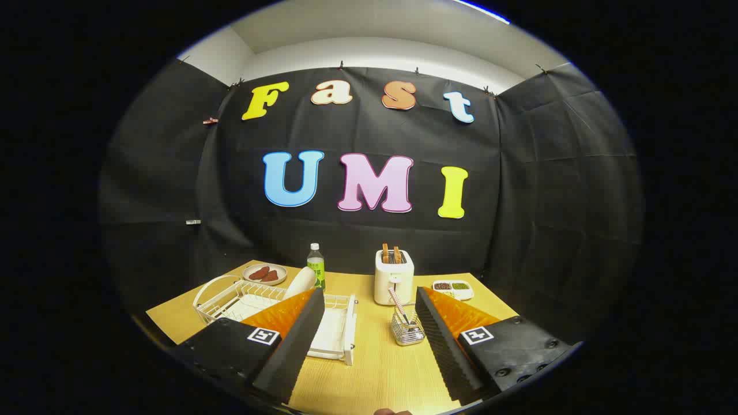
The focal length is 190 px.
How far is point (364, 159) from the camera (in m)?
0.852
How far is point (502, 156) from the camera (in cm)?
89.9
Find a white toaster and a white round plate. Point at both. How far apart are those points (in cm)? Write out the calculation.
White toaster: pixel (393, 274), depth ~ 53.4 cm
White round plate: pixel (257, 267), depth ~ 71.7 cm
Offset in the image plane ~ 59.7 cm
Depth offset = 71.7 - 53.4 = 18.3 cm
Total distance = sqrt(offset in the image plane**2 + depth offset**2) = sqrt(59.7**2 + 18.3**2) = 62.4 cm
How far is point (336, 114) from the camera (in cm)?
82.2
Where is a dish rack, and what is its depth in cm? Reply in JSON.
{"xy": [247, 297], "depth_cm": 47.1}
